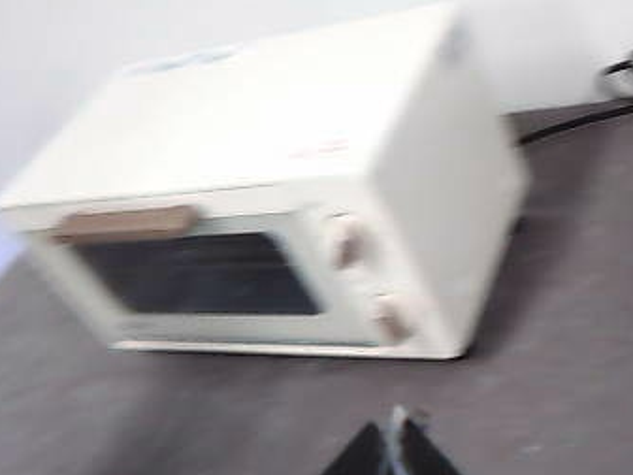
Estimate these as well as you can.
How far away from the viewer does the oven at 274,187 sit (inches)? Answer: 21.5 inches.
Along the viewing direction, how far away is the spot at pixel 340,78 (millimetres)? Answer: 609 millimetres.
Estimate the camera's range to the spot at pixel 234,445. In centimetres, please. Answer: 67.8 centimetres.
